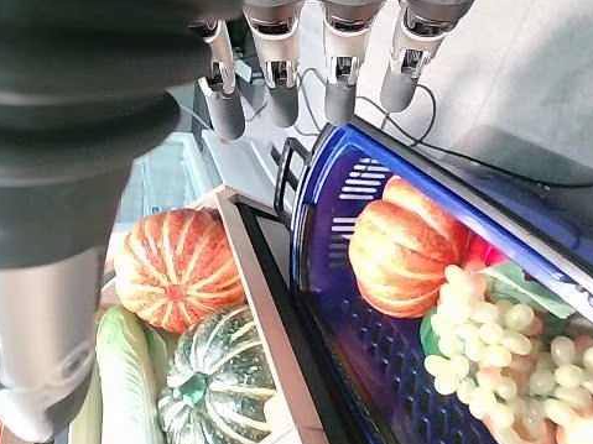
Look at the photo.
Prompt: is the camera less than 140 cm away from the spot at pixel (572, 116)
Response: yes

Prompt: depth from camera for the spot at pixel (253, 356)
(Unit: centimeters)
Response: 49.8 cm

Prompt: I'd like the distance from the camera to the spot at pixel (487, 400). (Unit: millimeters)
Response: 387 mm

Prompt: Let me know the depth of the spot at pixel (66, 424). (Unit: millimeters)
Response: 80 mm

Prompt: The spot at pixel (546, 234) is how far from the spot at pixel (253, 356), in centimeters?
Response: 36.5 cm

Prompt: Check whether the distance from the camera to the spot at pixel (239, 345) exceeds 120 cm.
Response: no

